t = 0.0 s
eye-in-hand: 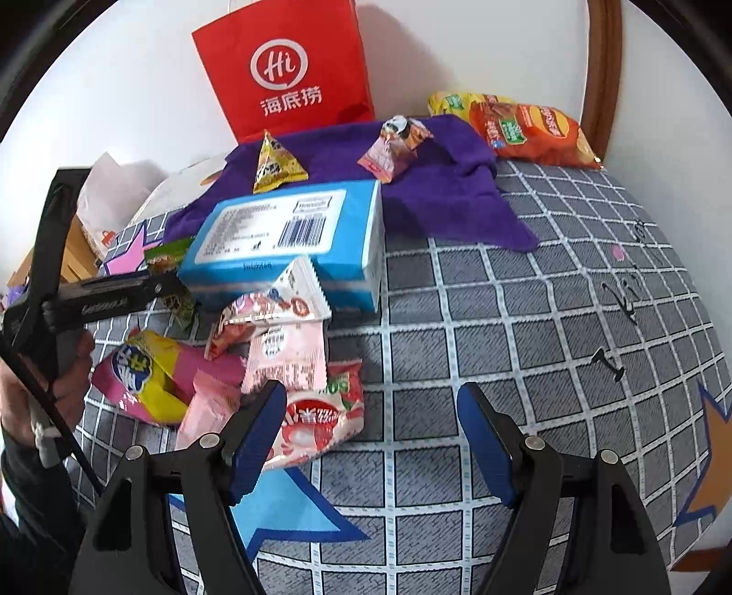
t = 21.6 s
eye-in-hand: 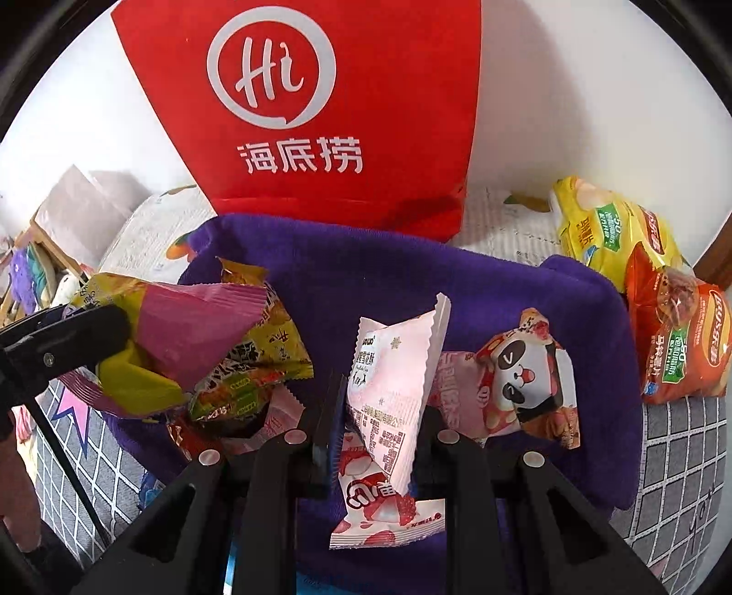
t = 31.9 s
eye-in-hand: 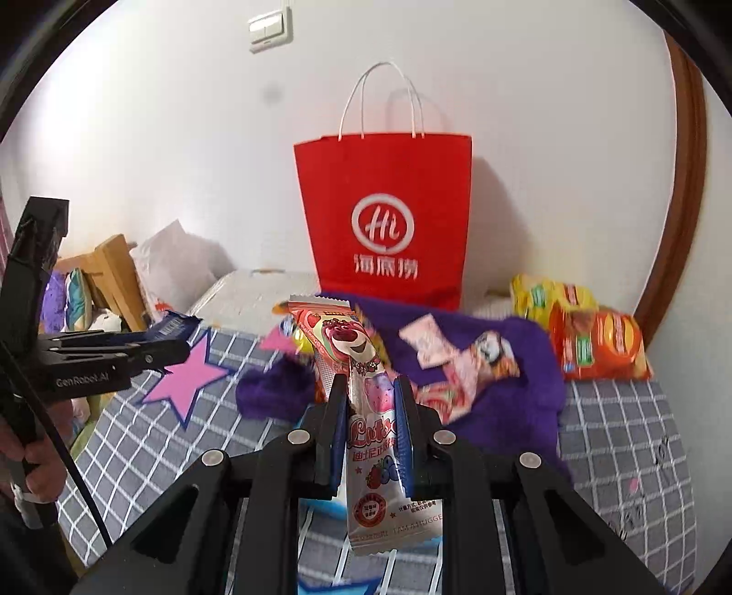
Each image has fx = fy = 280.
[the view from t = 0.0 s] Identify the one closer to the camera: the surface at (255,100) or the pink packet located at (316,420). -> the pink packet located at (316,420)
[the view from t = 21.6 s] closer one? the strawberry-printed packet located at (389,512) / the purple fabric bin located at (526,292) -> the strawberry-printed packet
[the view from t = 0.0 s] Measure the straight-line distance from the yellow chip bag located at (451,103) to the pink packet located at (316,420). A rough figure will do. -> 44 centimetres
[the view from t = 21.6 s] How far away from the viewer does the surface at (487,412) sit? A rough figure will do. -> 12 centimetres
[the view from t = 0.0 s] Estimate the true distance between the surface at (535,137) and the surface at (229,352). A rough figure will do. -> 42 centimetres
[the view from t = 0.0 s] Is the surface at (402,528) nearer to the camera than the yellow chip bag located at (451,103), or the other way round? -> the surface at (402,528)
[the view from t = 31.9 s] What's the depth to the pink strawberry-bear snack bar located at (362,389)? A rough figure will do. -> 11 centimetres
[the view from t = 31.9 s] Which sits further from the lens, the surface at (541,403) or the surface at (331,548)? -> the surface at (541,403)
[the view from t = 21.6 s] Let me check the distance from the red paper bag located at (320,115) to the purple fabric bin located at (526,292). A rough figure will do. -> 17 centimetres
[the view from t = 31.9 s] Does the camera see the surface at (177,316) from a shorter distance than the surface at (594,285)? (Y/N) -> Y
